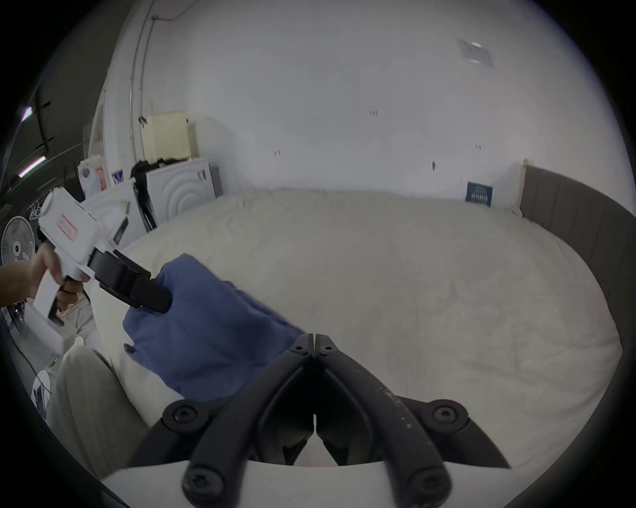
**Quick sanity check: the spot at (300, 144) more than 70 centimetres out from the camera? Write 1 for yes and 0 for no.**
1

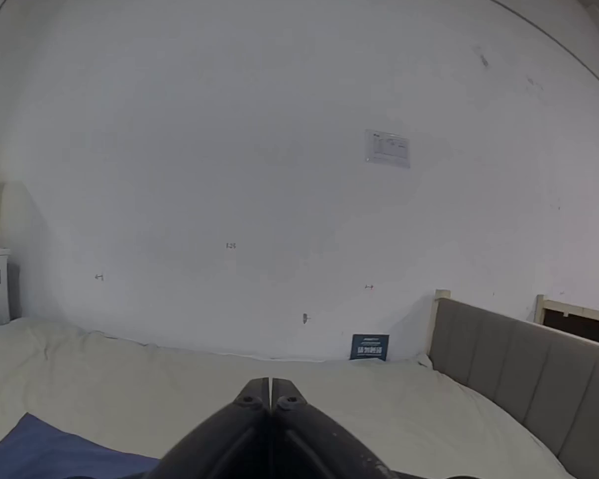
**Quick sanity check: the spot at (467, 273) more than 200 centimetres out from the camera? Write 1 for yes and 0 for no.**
0

